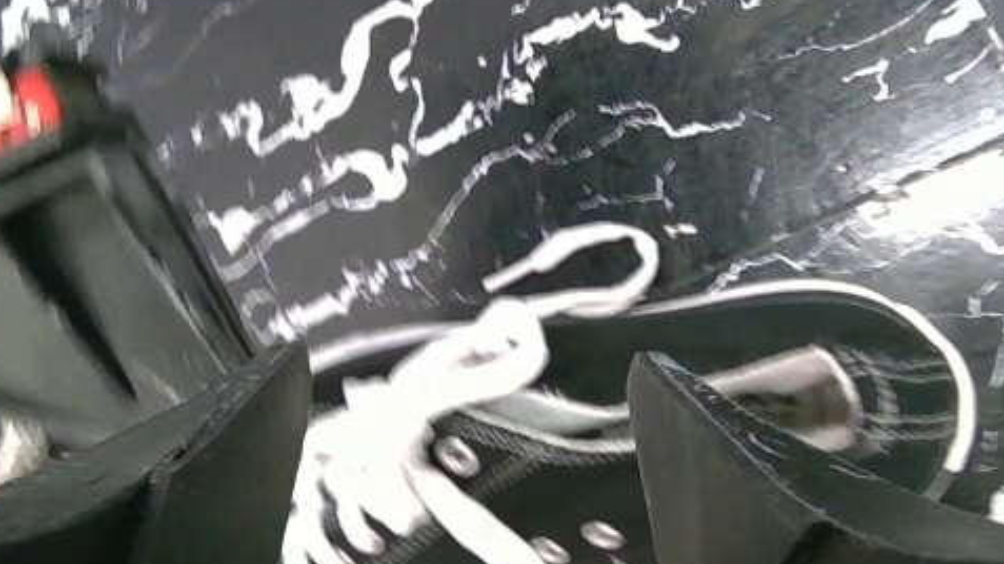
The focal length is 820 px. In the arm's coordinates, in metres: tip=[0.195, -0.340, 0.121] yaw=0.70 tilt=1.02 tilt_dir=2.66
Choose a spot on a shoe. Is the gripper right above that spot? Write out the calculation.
Shoe: at (468, 457)
Going straight down, the gripper lands at: (595, 356)
Error right in the image: about -0.028 m
Error up in the image: about -0.026 m
Image right, in the arm's axes = (cos(yaw), sin(yaw)) = (cos(0.70), sin(0.70)) = (0.765, 0.644)
Image up, in the arm's axes = (-sin(yaw), cos(yaw)) = (-0.644, 0.765)
Move = error right * image right + error up * image up = -0.028 * (0.765, 0.644) + (-0.026) * (-0.644, 0.765) = (-0.005, -0.038) m
Target = tip + move = (0.195, -0.340) + (-0.005, -0.038) = (0.190, -0.378) m
Length of the move = sqrt((-0.005)^2 + (-0.038)^2) = 0.038 m
Lined up (within 0.02 m)? 0.038 >= 0.02, so no
